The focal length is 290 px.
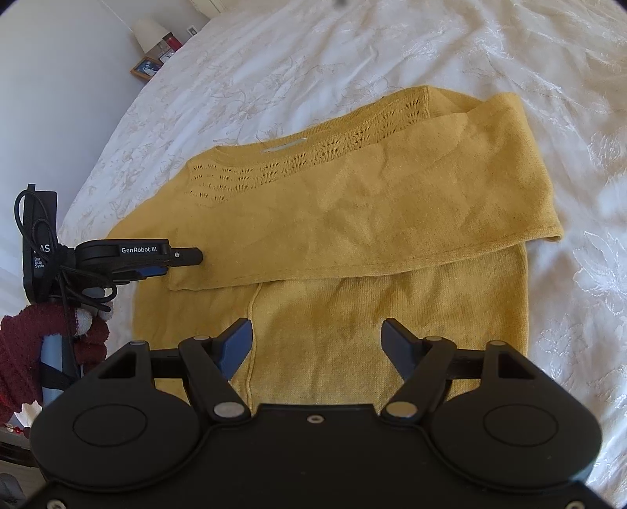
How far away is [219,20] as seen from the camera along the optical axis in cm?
85.9

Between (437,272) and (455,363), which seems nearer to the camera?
(455,363)

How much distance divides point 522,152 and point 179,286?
0.334 meters

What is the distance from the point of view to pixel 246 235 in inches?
10.13

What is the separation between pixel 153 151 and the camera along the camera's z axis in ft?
1.558

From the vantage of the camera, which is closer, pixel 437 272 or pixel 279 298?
pixel 437 272

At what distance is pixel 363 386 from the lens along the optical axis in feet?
0.530

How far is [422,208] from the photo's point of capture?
191 millimetres

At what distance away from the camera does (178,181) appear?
0.363 metres

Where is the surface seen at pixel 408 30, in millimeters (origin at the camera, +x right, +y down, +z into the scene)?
(126, -318, 303)

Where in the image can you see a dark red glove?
[23,350]

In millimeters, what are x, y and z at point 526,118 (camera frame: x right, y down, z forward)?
(180, -120, 183)

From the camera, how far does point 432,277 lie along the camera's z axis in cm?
17.3

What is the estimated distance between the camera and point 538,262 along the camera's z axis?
0.468 ft

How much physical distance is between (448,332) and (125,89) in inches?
78.48

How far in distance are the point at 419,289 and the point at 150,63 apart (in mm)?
1998

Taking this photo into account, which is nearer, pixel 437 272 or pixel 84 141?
pixel 437 272

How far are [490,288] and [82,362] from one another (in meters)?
0.310
